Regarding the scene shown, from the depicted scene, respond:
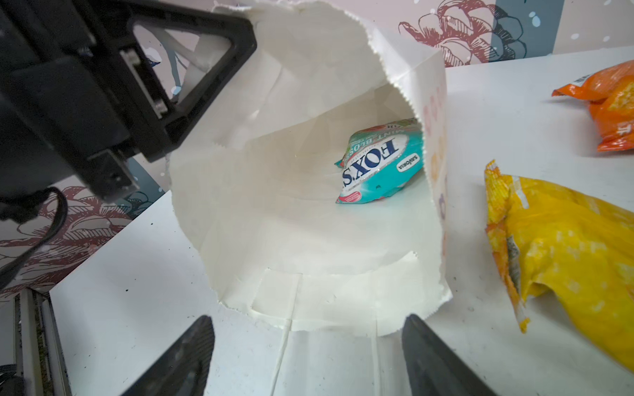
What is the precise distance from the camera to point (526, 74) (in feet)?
1.274

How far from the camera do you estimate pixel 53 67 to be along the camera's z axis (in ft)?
0.218

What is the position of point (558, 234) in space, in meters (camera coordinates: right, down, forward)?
(0.138, 0.019, 0.143)

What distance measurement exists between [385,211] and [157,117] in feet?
0.736

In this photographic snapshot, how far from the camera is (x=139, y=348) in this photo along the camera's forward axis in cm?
25.8

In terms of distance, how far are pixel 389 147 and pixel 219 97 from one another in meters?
0.187

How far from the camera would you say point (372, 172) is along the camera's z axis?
27.3 cm

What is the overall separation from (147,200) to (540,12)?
2.715 ft

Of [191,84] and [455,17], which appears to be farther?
[455,17]

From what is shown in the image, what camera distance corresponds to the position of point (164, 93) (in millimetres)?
113

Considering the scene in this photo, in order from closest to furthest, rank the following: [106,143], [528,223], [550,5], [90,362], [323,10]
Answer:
[106,143]
[323,10]
[528,223]
[90,362]
[550,5]

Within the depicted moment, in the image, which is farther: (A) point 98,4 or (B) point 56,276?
(B) point 56,276

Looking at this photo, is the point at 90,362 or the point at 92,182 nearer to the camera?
the point at 92,182

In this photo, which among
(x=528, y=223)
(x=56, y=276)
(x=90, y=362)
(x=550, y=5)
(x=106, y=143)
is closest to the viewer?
(x=106, y=143)

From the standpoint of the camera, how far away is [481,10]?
0.426 m

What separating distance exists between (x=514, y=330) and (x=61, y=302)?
570 mm

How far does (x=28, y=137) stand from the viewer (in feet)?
0.269

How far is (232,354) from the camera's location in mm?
223

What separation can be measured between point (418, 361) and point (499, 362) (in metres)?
0.129

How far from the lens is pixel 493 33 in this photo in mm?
437

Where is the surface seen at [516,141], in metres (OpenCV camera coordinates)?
(0.243, -0.065, 0.298)

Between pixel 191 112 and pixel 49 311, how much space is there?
47.0cm

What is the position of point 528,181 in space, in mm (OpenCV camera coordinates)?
(161, -12, 188)
